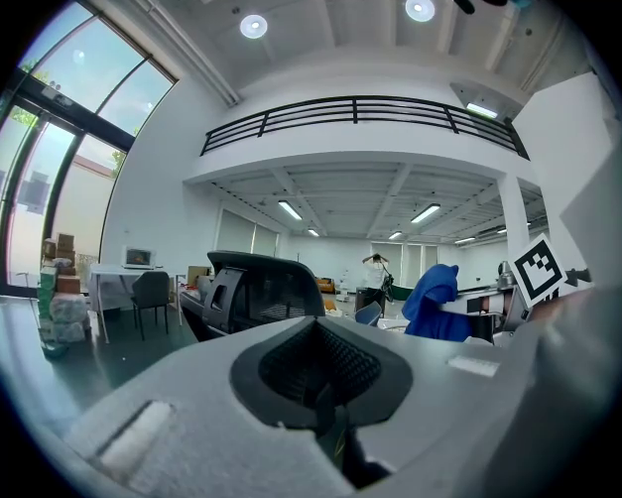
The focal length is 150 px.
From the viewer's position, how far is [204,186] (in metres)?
2.733

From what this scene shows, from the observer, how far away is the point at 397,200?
9.595ft

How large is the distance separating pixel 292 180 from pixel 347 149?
4.653 feet

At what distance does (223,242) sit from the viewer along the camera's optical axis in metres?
3.549

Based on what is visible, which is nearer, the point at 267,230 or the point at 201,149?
the point at 201,149

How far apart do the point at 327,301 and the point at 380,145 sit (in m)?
3.444

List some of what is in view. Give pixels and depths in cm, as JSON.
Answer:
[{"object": "black chair", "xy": [261, 293], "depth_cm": 30.0}]

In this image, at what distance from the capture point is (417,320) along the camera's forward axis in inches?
7.52

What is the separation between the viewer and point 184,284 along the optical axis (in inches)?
88.91

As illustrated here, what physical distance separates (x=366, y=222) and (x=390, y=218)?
0.749m

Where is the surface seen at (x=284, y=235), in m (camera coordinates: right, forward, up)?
(-1.018, 5.628, 0.510)

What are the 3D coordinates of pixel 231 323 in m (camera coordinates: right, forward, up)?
(-0.136, 0.225, -0.129)

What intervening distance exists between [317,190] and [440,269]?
3111 mm

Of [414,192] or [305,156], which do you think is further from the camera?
[414,192]

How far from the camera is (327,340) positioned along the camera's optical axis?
91mm

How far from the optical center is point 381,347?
0.066m

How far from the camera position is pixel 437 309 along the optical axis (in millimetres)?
181

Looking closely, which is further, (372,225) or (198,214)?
(372,225)
